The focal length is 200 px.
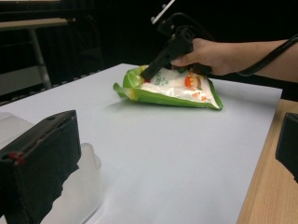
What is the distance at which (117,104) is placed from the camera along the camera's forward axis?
0.442 m

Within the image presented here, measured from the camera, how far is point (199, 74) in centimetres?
44.1

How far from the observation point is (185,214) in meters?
0.202

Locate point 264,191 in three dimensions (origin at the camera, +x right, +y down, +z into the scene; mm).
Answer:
(143, 99, 242)

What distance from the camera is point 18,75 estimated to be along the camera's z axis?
1623 mm

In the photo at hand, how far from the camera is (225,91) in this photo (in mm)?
476

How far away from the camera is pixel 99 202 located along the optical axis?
21.3 centimetres

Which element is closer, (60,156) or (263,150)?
(60,156)

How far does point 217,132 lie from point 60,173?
29.2cm

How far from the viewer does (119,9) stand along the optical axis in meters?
1.277

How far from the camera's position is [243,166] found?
0.840 feet

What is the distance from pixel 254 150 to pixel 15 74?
5.929 feet

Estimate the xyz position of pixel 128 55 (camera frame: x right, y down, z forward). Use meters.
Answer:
(-0.131, -0.373, 1.347)

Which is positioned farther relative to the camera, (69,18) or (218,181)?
(69,18)

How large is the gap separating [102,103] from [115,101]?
28 mm

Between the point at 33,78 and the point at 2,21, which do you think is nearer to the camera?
the point at 2,21

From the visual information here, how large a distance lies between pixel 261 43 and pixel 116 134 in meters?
0.305
